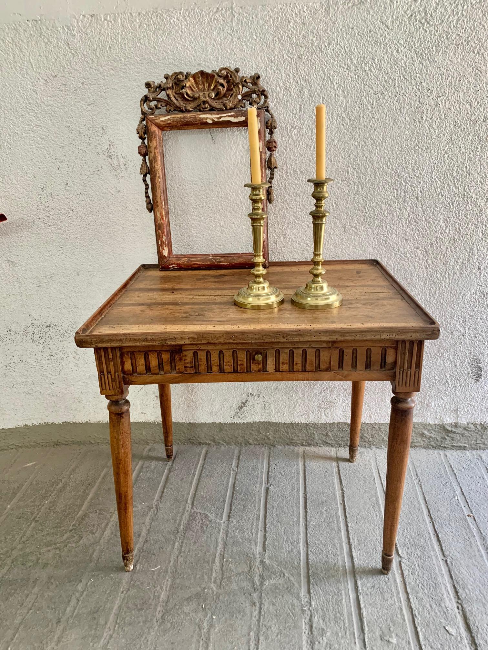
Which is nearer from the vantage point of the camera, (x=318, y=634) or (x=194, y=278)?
(x=318, y=634)

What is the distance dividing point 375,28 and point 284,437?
155 centimetres

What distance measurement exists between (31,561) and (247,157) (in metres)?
1.54

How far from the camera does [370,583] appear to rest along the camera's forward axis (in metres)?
1.39

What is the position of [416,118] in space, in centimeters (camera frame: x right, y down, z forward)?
(58, -70, 157)

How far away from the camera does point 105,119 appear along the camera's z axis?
162 centimetres

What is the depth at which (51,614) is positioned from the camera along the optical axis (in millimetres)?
1330

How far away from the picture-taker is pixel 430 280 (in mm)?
1751

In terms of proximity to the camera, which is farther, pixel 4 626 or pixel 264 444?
pixel 264 444

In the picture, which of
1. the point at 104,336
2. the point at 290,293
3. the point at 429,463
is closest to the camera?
the point at 104,336

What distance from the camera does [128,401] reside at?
4.22 feet

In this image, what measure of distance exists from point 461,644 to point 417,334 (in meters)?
0.84

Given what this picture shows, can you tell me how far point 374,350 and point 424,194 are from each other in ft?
2.53

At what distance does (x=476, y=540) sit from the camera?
1.52m

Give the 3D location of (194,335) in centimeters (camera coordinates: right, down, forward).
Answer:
(-12, 3, 116)

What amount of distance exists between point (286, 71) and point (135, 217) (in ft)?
2.40

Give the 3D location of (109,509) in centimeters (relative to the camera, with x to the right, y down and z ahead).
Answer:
(-50, 68, 171)

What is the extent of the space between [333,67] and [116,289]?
1.11 metres

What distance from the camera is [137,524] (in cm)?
163

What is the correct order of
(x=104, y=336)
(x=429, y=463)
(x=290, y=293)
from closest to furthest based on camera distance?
(x=104, y=336), (x=290, y=293), (x=429, y=463)

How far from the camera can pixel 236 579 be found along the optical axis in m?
1.41

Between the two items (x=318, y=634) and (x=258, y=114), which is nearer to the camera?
(x=318, y=634)

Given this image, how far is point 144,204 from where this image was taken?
1.72 m
